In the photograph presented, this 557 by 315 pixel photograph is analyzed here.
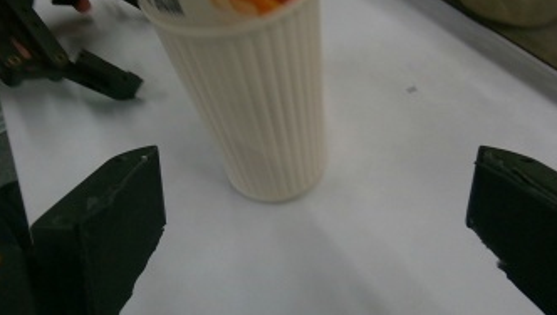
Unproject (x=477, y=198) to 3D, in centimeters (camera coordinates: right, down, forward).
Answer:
(4.8, 1.0, 8.8)

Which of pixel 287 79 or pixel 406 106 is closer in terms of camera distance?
pixel 287 79

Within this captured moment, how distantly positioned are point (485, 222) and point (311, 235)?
0.343 ft

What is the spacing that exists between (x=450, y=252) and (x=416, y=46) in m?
0.138

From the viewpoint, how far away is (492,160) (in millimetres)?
82

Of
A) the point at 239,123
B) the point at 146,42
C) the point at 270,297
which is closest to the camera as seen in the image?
the point at 239,123

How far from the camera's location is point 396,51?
0.785ft

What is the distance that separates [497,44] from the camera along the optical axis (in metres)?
0.230

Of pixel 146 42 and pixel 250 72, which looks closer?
pixel 250 72

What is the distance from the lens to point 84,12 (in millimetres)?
288

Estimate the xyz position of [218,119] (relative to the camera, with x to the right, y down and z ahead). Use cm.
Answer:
(-2.4, -1.5, 14.7)

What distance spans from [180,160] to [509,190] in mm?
176

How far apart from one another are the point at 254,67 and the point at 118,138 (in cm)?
14.4

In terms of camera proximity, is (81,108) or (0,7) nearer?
(0,7)

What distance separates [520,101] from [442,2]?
3.82 inches

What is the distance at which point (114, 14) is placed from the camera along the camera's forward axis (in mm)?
302

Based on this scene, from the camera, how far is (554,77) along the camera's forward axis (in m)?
0.211

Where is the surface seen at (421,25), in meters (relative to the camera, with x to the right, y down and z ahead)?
(0.100, -0.092, 0.248)

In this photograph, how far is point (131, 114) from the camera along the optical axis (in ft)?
0.790

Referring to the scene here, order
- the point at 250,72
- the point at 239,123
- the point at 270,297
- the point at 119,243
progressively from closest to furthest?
the point at 119,243
the point at 250,72
the point at 239,123
the point at 270,297

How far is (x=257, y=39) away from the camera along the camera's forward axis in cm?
11.5

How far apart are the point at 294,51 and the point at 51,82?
225mm

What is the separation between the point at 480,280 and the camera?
162 millimetres
